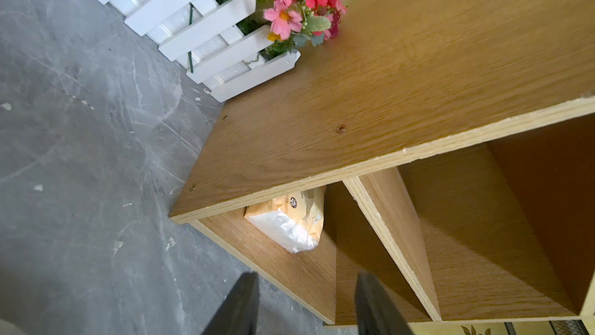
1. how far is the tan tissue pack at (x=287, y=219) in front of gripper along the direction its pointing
5.9 in
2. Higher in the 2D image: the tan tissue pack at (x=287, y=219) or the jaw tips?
the tan tissue pack at (x=287, y=219)
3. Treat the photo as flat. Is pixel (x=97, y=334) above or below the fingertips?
below
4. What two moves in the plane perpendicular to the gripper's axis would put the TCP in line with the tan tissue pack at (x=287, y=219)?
left: 0.6 in, down: 4.3 in
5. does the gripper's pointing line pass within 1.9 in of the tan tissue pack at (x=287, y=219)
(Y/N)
N
